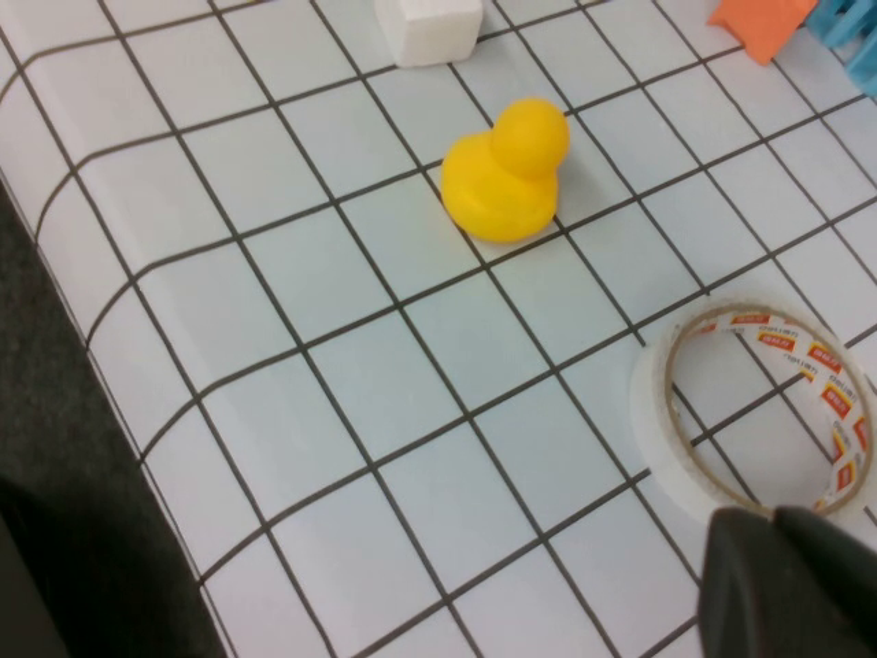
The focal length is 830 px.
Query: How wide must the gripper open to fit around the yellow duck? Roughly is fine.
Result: about 4 centimetres
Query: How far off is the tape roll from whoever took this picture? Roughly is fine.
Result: about 33 centimetres
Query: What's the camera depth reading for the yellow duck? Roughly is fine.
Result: about 31 centimetres
